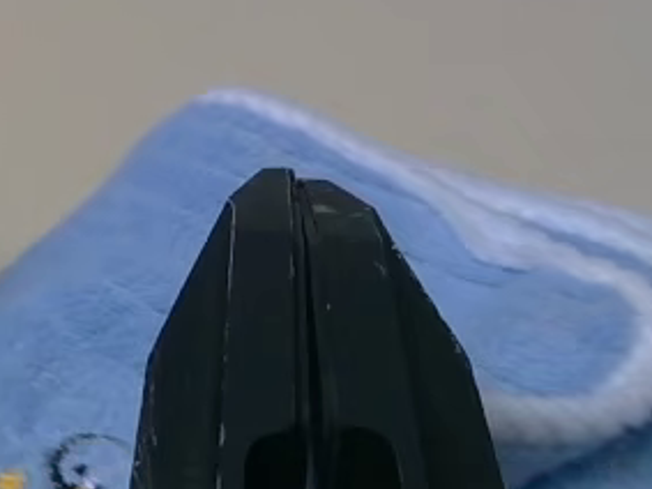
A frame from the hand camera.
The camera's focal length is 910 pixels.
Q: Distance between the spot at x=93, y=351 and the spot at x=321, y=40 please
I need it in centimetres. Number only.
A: 19.5
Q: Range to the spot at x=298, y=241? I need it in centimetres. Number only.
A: 10.5
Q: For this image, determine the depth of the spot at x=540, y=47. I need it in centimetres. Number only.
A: 34.3
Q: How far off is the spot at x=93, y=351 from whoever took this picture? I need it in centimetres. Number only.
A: 19.1
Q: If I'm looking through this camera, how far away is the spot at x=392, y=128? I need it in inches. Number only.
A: 12.0
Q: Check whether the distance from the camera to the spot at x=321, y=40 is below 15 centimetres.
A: Nope.
